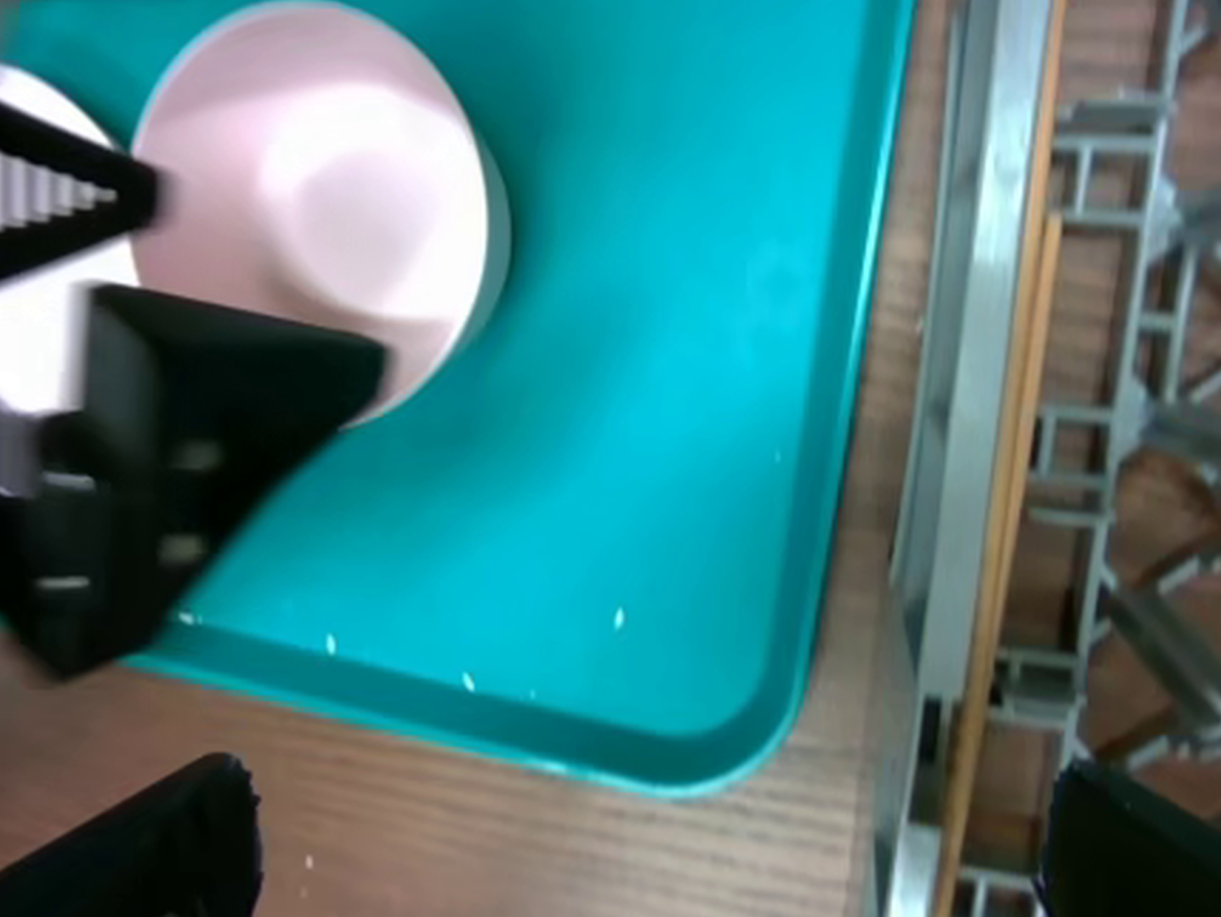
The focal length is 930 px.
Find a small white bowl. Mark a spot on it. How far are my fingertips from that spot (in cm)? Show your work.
Where the fingertips would meet: at (645, 808), depth: about 9.5 cm
Small white bowl: at (330, 228), depth: about 31.2 cm
Ahead = object depth - fingertip depth = 31.2 - 9.5 = 21.7 cm
Right of the fingertips: about -10.7 cm
Down from the fingertips: about -11.7 cm
Total distance = sqrt(ahead^2 + right^2 + down^2) = sqrt(21.7^2 + (-10.7)^2 + (-11.7)^2) = 26.9 cm
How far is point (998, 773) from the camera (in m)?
0.285
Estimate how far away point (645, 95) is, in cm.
28.1
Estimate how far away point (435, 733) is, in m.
0.320
